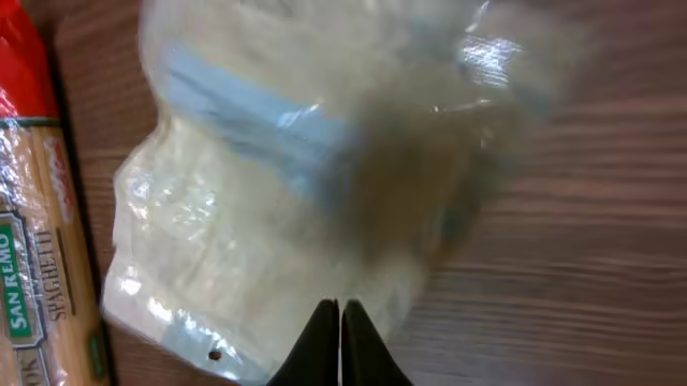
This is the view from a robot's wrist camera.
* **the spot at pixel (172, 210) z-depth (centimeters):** 18.8
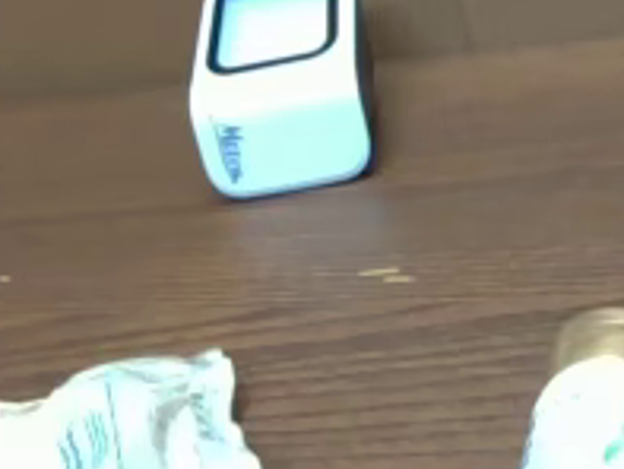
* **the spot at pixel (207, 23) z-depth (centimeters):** 57.3
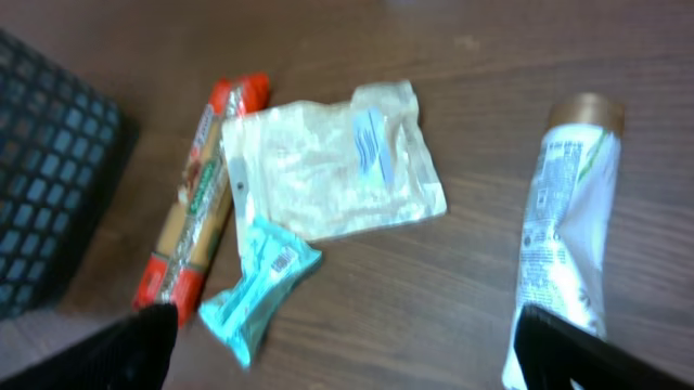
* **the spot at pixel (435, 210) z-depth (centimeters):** 30.4
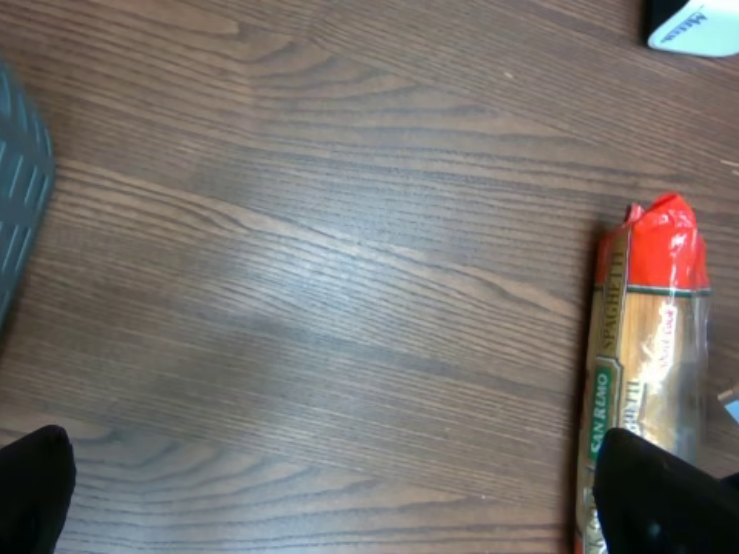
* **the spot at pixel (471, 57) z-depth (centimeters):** 37.7
